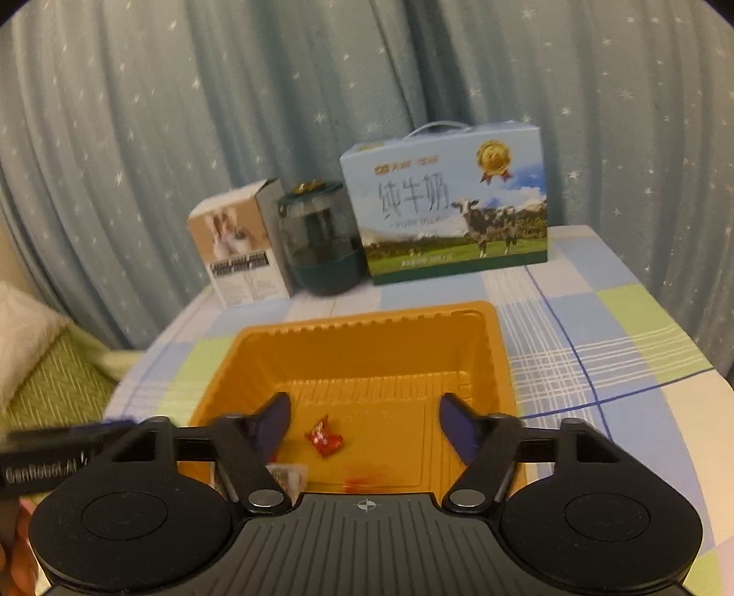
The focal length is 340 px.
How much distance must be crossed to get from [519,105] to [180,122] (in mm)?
704

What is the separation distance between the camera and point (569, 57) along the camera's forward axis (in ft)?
1.345

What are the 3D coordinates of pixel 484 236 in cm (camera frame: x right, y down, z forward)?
(16.5, -11.4, 45.6)

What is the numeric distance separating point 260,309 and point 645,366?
0.546 m

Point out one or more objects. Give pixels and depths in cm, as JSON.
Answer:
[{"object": "red candy", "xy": [324, 437], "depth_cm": 28.6}]

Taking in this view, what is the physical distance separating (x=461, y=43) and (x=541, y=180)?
28.7 cm

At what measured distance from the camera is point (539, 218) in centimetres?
42.8

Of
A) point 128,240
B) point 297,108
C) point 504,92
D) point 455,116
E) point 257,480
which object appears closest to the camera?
point 257,480

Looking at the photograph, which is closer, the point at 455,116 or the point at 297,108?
the point at 455,116

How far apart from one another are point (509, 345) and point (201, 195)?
71.5 cm

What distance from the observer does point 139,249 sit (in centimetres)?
77.9

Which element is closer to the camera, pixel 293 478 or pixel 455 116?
pixel 293 478

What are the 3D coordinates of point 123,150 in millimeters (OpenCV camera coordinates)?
(-622, -426, 634)

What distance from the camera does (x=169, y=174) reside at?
2.208 ft

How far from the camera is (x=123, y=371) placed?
2.991 feet

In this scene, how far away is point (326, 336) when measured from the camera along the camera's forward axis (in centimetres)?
34.4

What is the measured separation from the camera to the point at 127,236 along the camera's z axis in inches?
30.05

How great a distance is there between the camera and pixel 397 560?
0.042 meters
